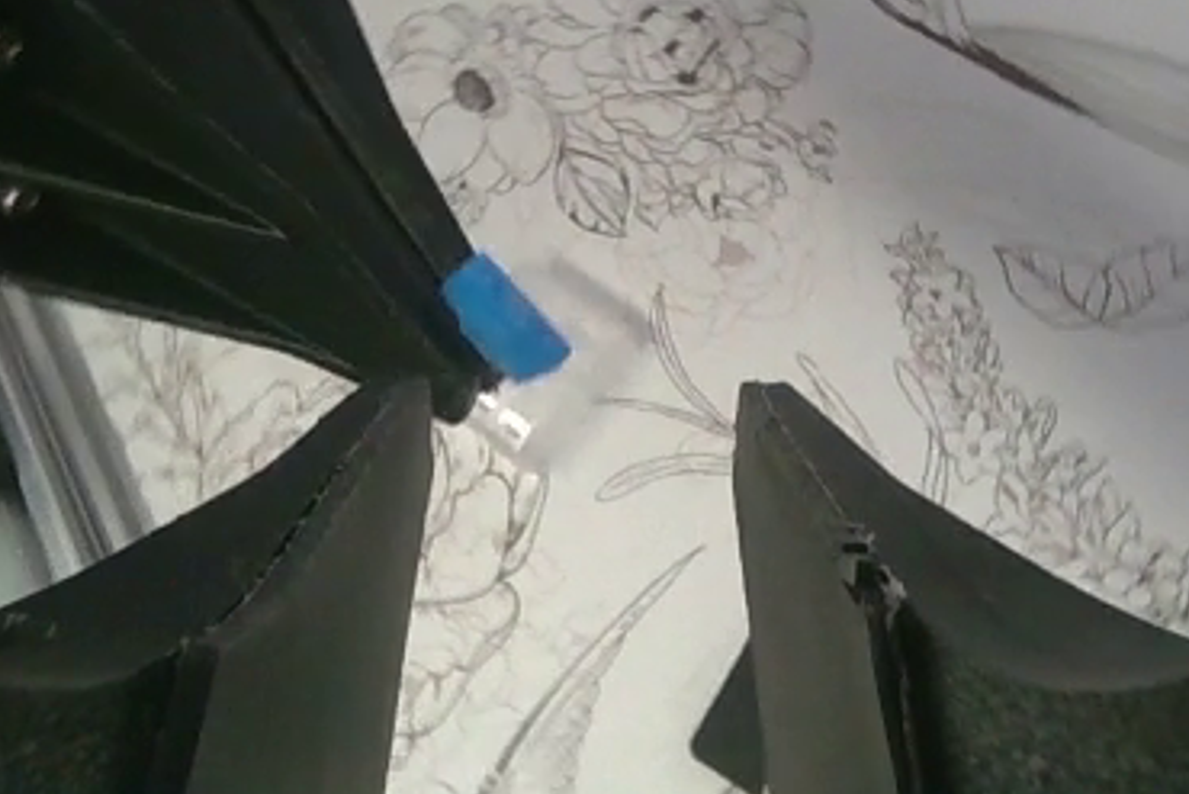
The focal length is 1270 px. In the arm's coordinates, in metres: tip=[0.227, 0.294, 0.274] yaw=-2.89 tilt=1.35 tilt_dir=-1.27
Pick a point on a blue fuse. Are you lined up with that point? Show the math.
Blue fuse: pixel (506, 316)
Going straight down, the gripper lands at: (780, 704)
Offset right in the picture ~ -0.012 m
Offset up in the picture ~ 0.021 m
Picture right, in the arm's axes = (cos(yaw), sin(yaw)) = (cos(-2.89), sin(-2.89)) = (-0.969, -0.249)
Picture up, in the arm's axes = (-sin(yaw), cos(yaw)) = (0.249, -0.969)
Move = offset right * picture right + offset up * picture up = -0.012 * (-0.969, -0.249) + 0.021 * (0.249, -0.969) = (0.017, -0.017) m
Goal = tip + move = (0.227, 0.294) + (0.017, -0.017) = (0.244, 0.277) m
Distance to move = sqrt(0.017**2 + (-0.017)**2) = 0.024 m
Lined up (within 0.02 m)? 0.024 >= 0.02, so no
